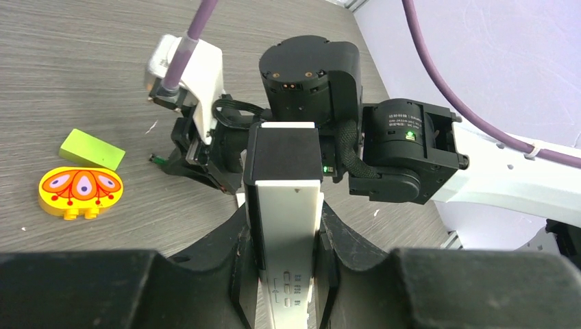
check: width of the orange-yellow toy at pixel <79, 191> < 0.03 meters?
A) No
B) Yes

A

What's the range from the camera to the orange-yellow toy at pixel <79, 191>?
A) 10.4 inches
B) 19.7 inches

A

